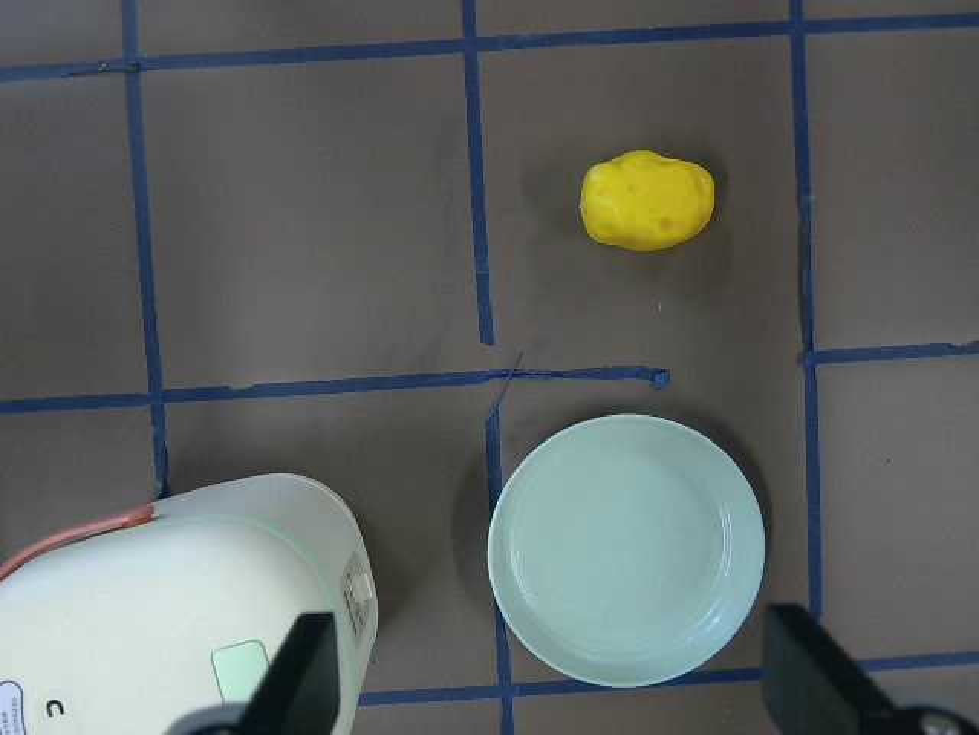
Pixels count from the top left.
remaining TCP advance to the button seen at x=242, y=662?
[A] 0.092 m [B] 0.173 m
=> B
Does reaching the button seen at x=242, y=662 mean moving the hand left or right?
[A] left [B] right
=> A
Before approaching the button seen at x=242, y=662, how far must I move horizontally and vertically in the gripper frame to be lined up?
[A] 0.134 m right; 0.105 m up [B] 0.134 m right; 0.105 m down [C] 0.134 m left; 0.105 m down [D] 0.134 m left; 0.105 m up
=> C
